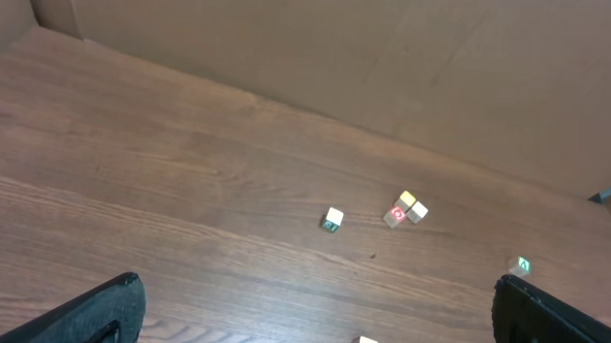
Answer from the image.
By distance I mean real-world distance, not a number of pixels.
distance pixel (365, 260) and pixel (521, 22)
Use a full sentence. The estimated distance from pixel (521, 22) to pixel (365, 260) is 55.1 cm.
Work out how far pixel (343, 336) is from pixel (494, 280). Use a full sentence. A straight line from pixel (343, 336) to pixel (494, 280) would be 38.1 cm long.
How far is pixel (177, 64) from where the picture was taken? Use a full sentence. The camera's distance to pixel (177, 64) comes out to 80.5 cm.
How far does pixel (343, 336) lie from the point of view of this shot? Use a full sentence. Pixel (343, 336) is at a depth of 54.0 cm.
